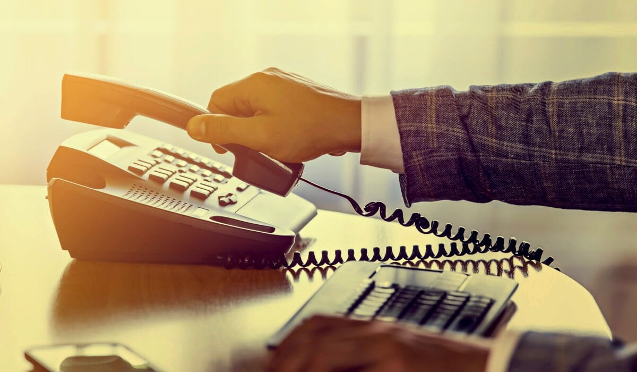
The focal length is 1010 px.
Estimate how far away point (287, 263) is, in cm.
81.9
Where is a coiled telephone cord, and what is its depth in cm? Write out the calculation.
Position in the image: (390, 256)
Edges: (214, 261), (551, 256)
Span in the image = sqrt((551 - 214)**2 + (261 - 256)**2) = 337 px
True span ~ 28.4 cm
Depth = focal length * true span / span in the image = 1010 * 28.4 / 337 = 85.1 cm
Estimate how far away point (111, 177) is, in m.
0.836
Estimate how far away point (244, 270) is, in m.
0.803
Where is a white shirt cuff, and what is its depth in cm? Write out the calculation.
Position in the image: (380, 134)
Edges: (373, 95), (386, 168)
Span in the image = sqrt((386 - 373)**2 + (168 - 95)**2) = 74 px
True span ~ 6.4 cm
Depth = focal length * true span / span in the image = 1010 * 6.4 / 74 = 87.4 cm
